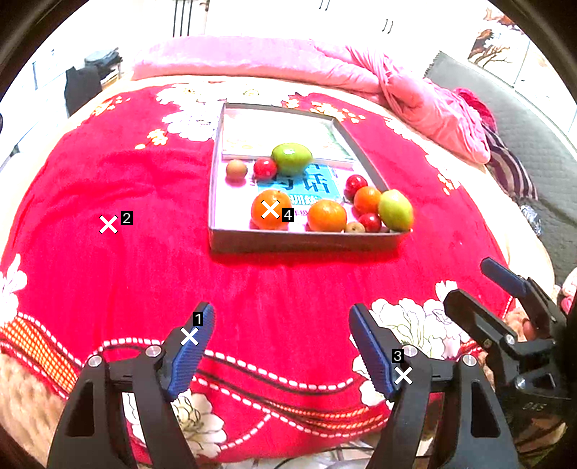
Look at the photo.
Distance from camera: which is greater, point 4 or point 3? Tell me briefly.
Looks like point 4.

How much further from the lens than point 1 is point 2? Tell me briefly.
Roughly 10.1cm.

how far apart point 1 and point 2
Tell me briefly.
It's about 19.2cm.

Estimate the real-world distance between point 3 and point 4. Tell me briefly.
I get 16.7cm.

